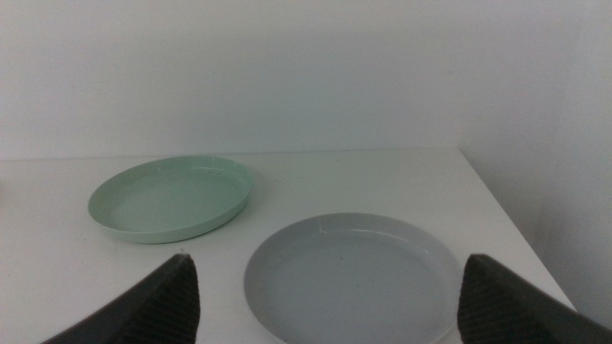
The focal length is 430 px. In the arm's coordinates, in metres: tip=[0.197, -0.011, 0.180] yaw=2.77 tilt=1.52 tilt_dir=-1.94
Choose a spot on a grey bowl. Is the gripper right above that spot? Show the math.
Grey bowl: at (353, 277)
Spot straight below the gripper: below the image
Error right in the image: about 0.028 m
Error up in the image: about 0.225 m
Image right, in the arm's axes = (cos(yaw), sin(yaw)) = (cos(2.77), sin(2.77)) = (-0.932, 0.363)
Image up, in the arm's axes = (-sin(yaw), cos(yaw)) = (-0.363, -0.932)
Move = error right * image right + error up * image up = 0.028 * (-0.932, 0.363) + 0.225 * (-0.363, -0.932) = (-0.108, -0.200) m
Goal = tip + move = (0.197, -0.011) + (-0.108, -0.200) = (0.089, -0.211) m
Distance to move = sqrt((-0.108)^2 + (-0.200)^2) = 0.227 m
Lined up (within 0.02 m)? 0.227 >= 0.02, so no
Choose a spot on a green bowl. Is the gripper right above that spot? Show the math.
Green bowl: at (172, 199)
Spot straight below the gripper: below the image
Error right in the image: about -0.181 m
Error up in the image: about 0.381 m
Image right, in the arm's axes = (cos(yaw), sin(yaw)) = (cos(2.77), sin(2.77)) = (-0.932, 0.363)
Image up, in the arm's axes = (-sin(yaw), cos(yaw)) = (-0.363, -0.932)
Move = error right * image right + error up * image up = -0.181 * (-0.932, 0.363) + 0.381 * (-0.363, -0.932) = (0.030, -0.421) m
Goal = tip + move = (0.197, -0.011) + (0.030, -0.421) = (0.227, -0.432) m
Distance to move = sqrt(0.030^2 + (-0.421)^2) = 0.422 m
Lined up (within 0.02 m)? 0.422 >= 0.02, so no
